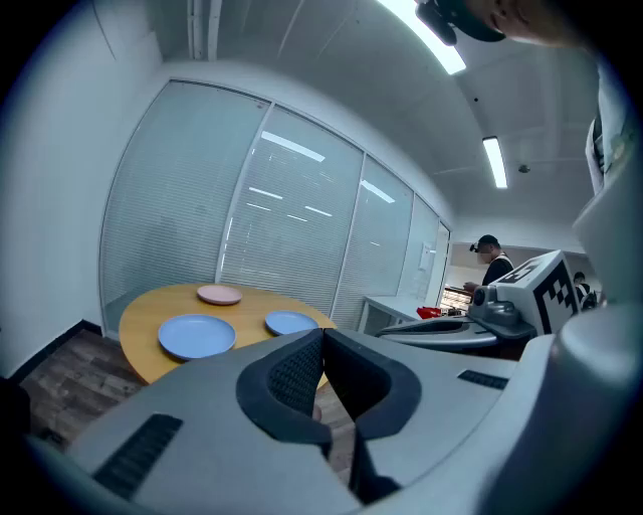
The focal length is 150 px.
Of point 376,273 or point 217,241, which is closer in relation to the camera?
point 217,241

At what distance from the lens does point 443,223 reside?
123.94 inches

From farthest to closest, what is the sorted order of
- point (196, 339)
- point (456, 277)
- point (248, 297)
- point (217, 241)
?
point (456, 277)
point (217, 241)
point (248, 297)
point (196, 339)

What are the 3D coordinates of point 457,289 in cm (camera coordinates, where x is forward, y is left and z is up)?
(342.0, -380.3, -92.8)

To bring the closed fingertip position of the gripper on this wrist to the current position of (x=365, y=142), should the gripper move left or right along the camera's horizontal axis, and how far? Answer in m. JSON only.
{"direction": "right", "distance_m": 0.570}

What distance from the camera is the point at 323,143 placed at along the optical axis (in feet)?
4.765

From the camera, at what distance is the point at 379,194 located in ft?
6.286

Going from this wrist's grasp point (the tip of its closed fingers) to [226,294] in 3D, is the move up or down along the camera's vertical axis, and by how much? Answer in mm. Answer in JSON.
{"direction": "down", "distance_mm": 190}

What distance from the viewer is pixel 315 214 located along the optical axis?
1.493 metres

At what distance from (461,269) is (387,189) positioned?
3574 mm

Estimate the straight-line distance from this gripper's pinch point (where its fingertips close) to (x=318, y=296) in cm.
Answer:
152.8

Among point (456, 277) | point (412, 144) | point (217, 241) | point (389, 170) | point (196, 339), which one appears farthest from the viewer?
point (456, 277)

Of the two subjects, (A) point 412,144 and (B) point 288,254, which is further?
(A) point 412,144

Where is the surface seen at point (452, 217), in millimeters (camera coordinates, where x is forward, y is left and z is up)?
(3516, -3717, 1113)

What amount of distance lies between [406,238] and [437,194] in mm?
1870

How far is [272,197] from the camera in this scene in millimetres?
1272

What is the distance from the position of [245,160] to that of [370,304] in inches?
80.51

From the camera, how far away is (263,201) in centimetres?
123.9

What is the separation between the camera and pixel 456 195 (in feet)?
11.045

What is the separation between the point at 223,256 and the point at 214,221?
0.972 feet

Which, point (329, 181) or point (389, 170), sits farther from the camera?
point (389, 170)

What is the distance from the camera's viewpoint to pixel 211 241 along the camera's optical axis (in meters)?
1.058

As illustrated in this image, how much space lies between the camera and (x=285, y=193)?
132.6 cm

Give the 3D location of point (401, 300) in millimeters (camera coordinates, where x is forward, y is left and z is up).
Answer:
(2057, -1157, -650)

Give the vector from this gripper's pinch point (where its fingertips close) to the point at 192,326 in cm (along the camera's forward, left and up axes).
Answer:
(35.6, 53.4, -22.8)

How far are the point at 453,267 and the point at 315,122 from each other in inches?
189.37

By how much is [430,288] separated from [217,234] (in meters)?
3.987
